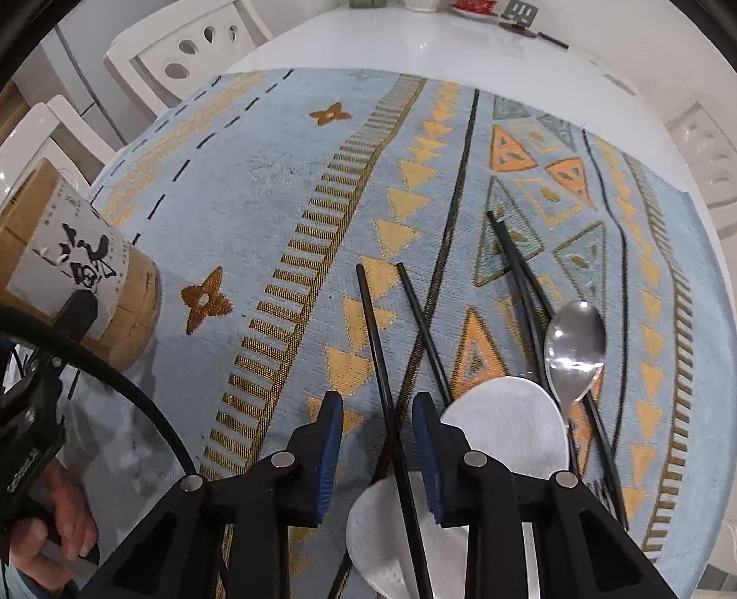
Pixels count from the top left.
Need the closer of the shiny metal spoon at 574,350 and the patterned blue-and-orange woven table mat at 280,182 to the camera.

The shiny metal spoon.

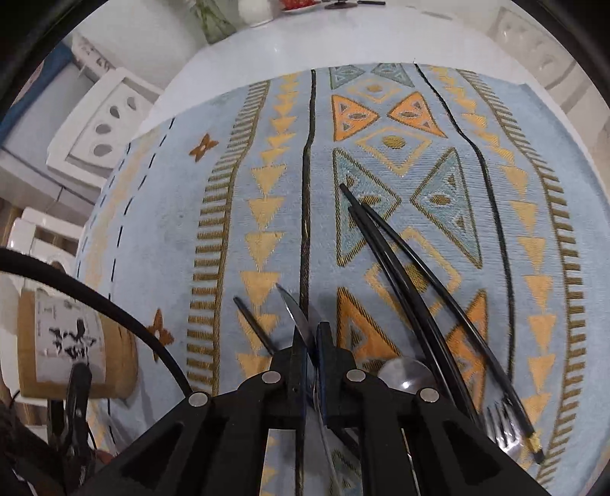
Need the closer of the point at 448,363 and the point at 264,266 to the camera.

The point at 448,363.

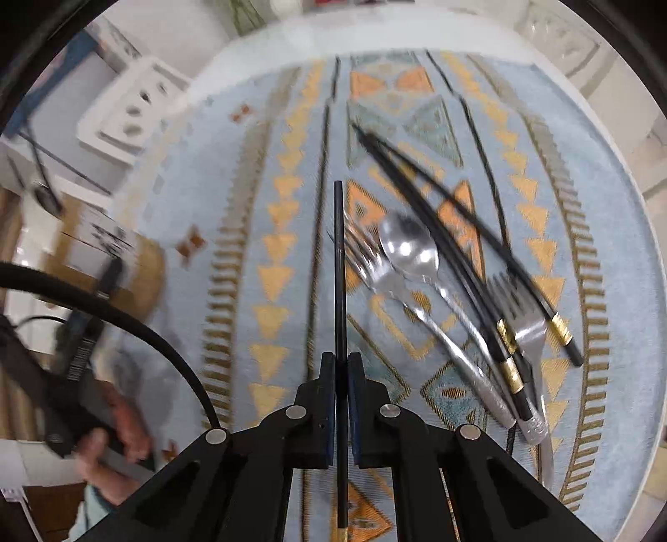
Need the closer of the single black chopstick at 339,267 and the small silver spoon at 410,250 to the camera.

The single black chopstick.

